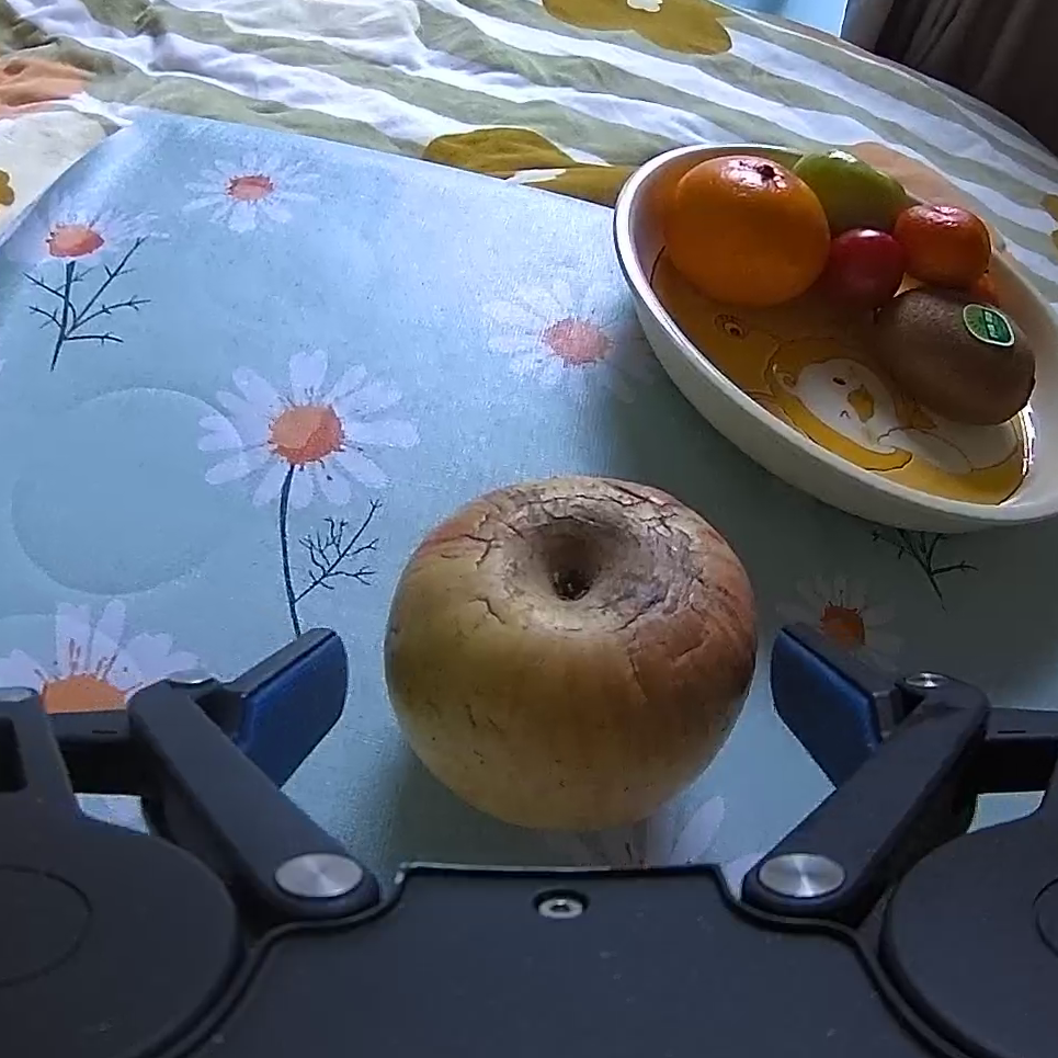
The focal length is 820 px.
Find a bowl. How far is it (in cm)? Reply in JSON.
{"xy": [789, 380], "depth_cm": 27.4}
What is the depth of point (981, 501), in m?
0.254
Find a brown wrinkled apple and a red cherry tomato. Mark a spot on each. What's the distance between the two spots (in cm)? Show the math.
Brown wrinkled apple: at (570, 637), depth: about 12.6 cm
Red cherry tomato: at (868, 266), depth: about 27.8 cm
Gap across the image: about 14.7 cm
Depth gap = 27.8 - 12.6 = 15.2 cm
Total distance = sqrt(gap across the image^2 + depth gap^2) = sqrt(14.7^2 + 15.2^2) = 21.1 cm
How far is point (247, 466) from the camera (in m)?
0.213
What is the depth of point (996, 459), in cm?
27.1
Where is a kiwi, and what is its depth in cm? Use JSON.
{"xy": [959, 355], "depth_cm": 26.2}
